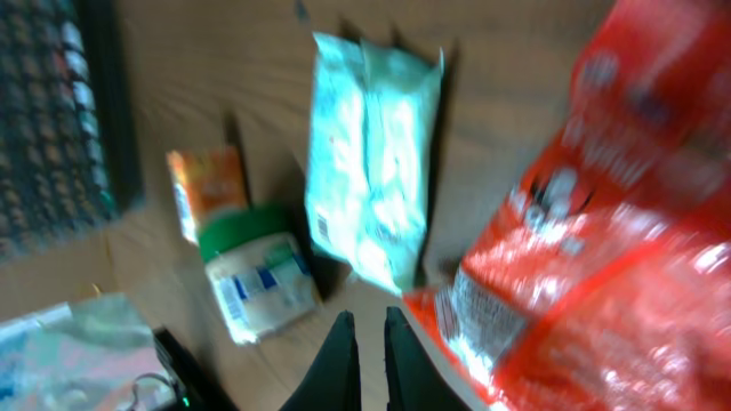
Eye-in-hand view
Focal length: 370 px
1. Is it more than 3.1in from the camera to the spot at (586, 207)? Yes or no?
Yes.
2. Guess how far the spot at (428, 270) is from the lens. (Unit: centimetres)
Around 20.1cm.
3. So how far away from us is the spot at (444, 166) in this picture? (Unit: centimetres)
Around 18.0cm.
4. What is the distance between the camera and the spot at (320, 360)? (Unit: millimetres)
Around 68mm.
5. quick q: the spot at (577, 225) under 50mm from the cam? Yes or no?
No.
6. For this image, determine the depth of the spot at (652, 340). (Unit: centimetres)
Around 10.8cm.
